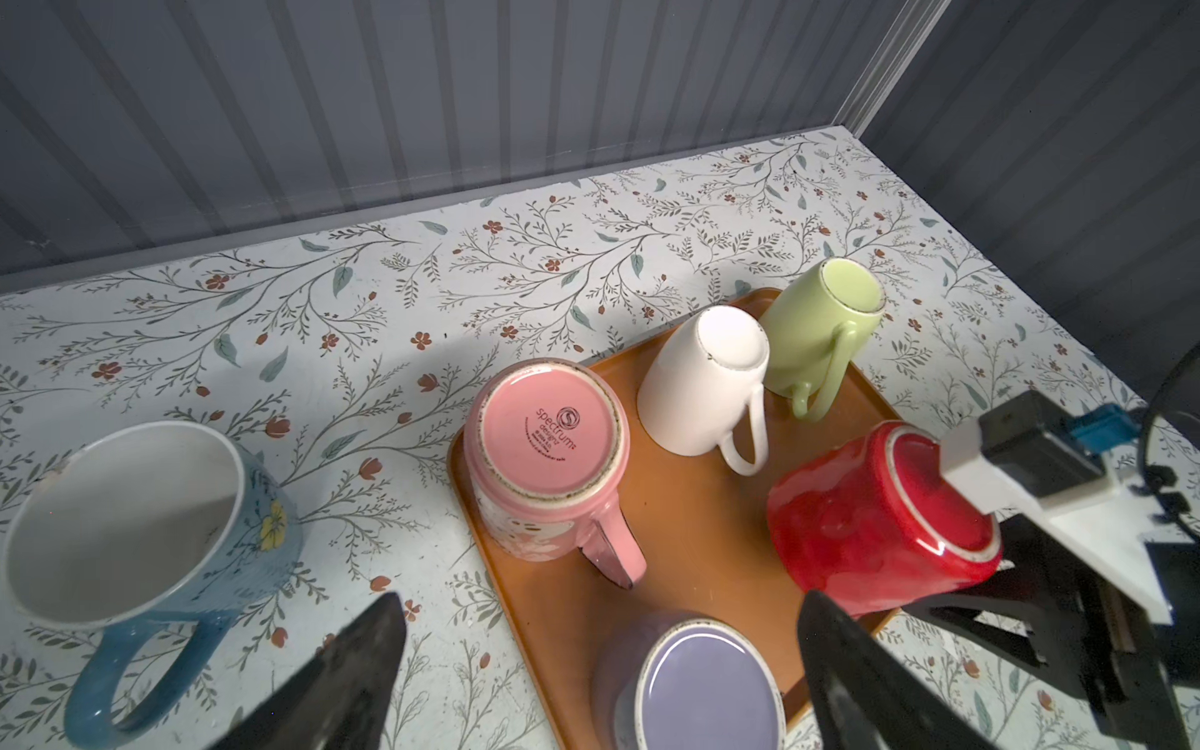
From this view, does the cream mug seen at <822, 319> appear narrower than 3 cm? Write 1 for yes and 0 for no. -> 0
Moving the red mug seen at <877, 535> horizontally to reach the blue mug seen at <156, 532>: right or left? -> left
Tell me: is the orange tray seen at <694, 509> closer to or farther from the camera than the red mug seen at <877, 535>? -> farther
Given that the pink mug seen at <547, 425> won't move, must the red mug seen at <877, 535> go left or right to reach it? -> left
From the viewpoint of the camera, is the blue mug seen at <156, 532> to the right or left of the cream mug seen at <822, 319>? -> left
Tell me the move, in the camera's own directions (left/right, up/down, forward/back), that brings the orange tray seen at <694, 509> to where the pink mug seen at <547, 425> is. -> 10.0 cm to the left, 7.3 cm up, 11.1 cm back
